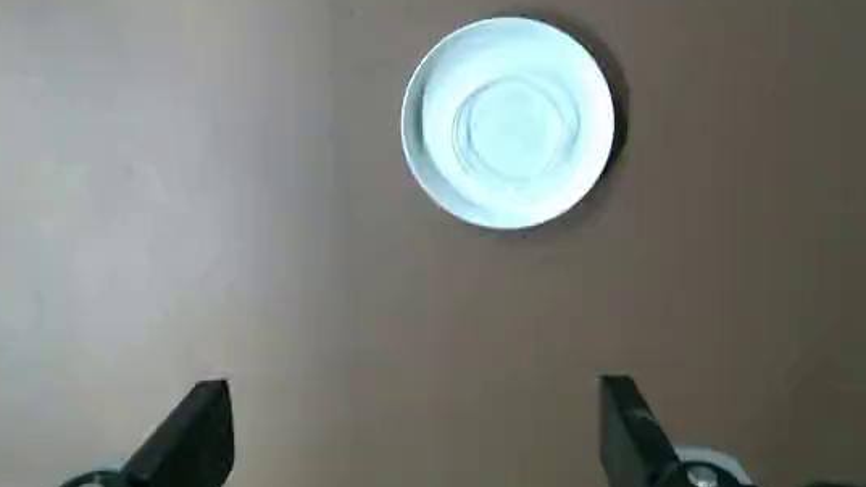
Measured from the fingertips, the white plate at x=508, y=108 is 412 mm away.
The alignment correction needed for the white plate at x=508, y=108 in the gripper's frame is 54 mm to the right and 57 mm up.
